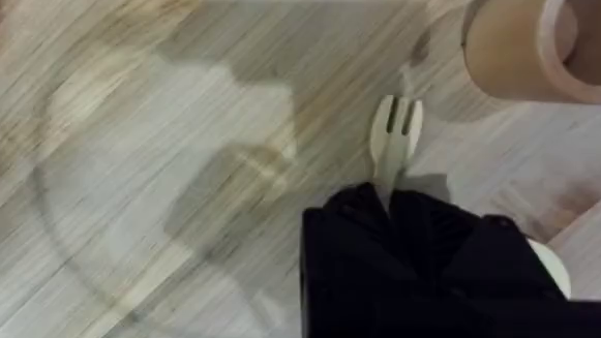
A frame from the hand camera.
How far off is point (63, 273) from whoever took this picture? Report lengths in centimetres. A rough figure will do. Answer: about 21 centimetres
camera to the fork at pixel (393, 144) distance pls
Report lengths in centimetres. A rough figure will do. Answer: about 21 centimetres
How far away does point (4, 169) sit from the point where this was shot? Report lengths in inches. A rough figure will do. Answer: about 8 inches
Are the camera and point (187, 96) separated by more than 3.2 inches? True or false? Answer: true
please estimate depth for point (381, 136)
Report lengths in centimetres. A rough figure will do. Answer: about 21 centimetres
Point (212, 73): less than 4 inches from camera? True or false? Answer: false
